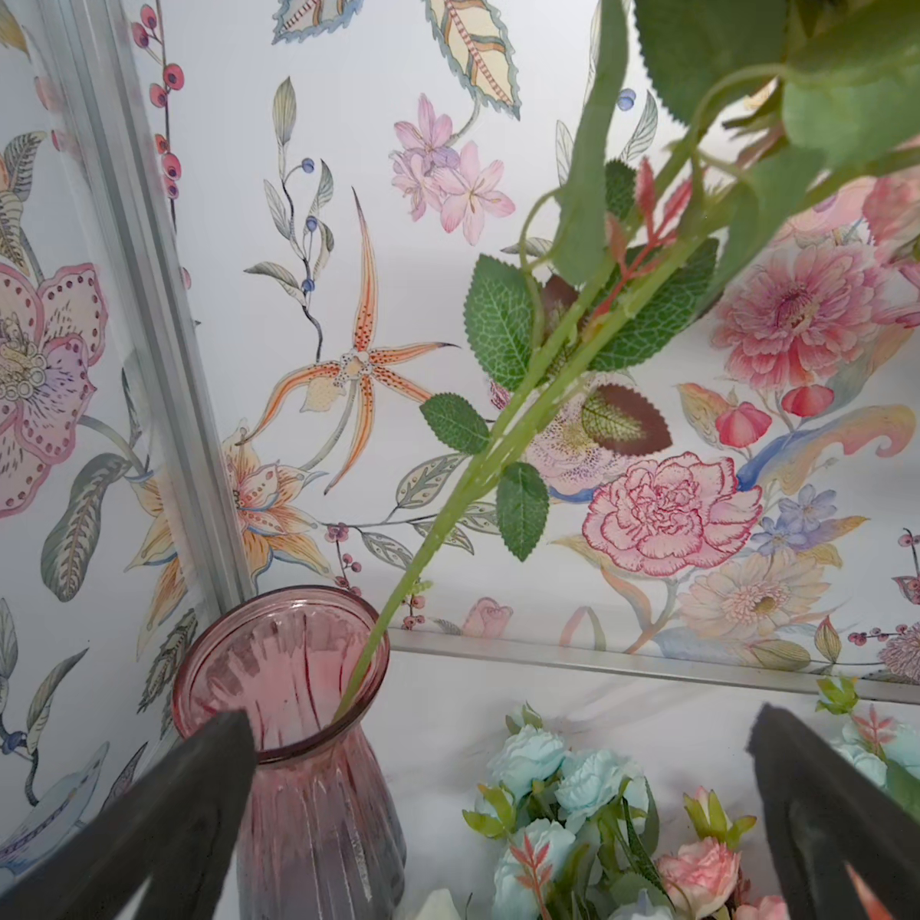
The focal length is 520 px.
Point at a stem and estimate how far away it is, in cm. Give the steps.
Location: (93, 423)
Endpoints: (83, 415), (145, 468)
Span in the image = √((145 − 83)² + (468 − 415)²) = 82 px
Actual span ≈ 6.4 cm
Distance = focal length × actual span / span in the image = 520 × 6.4 / 82 = 40.6 cm
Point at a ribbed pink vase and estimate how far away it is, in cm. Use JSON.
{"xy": [319, 854], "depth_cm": 28.6}
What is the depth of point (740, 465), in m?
0.453
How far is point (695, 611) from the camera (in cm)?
52.8
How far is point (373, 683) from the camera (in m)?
0.247
